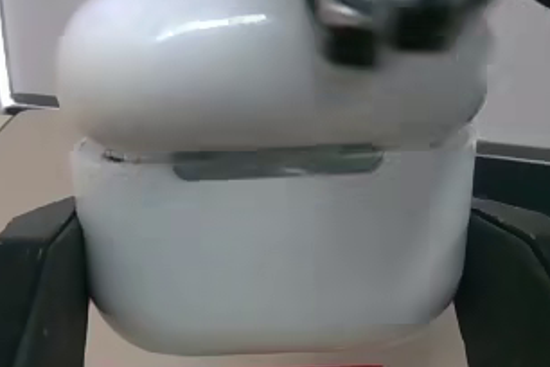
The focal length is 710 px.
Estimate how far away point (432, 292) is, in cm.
8.6
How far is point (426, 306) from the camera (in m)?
0.087
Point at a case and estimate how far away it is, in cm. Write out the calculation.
Location: (272, 189)
Edge pixels: (70, 163), (473, 163)
Apparent size = 473 - 70 = 403 px
Actual size ~ 4.7 cm
Distance = focal length * actual size / apparent size = 710 * 4.7 / 403 = 8.3 cm
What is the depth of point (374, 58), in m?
0.061
